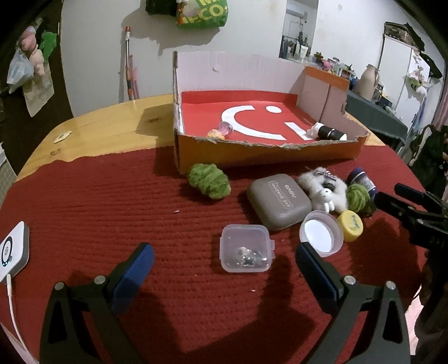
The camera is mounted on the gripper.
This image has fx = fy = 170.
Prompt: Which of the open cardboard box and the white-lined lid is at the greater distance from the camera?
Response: the open cardboard box

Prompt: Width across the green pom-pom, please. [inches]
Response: approximately 1.0 inches

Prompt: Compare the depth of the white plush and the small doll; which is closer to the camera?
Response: the white plush

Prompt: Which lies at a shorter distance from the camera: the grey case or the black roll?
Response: the grey case

